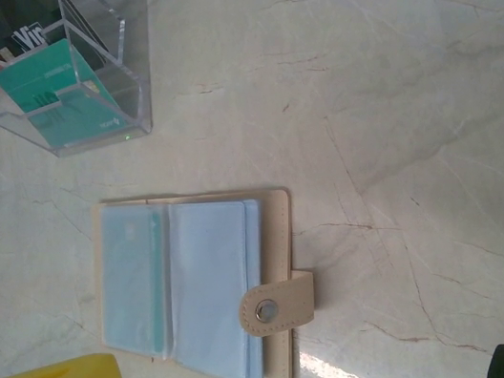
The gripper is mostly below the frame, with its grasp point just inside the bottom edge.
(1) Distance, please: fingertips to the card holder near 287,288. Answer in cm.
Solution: Roughly 7.7 cm.
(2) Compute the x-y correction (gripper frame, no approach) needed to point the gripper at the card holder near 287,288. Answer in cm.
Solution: Left 0.8 cm, then down 2.6 cm.
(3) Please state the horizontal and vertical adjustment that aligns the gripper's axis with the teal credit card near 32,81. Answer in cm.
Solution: Left 17.2 cm, then up 5.3 cm.
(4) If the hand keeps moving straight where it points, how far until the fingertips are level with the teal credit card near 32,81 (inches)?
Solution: Roughly 7.2 in.
